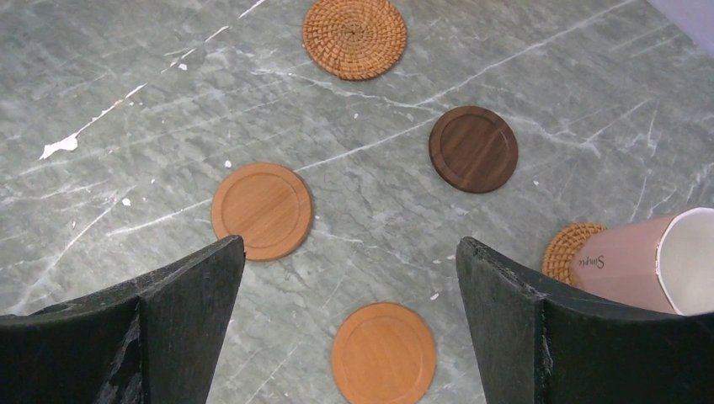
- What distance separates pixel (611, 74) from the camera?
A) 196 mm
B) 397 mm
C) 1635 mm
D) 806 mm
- B
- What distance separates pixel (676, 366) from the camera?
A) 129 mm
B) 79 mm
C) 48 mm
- C
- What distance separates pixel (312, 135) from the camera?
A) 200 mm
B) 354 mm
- B
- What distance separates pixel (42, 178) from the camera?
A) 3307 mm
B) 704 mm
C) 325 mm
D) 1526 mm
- C
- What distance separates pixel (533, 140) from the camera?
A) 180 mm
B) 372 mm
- B
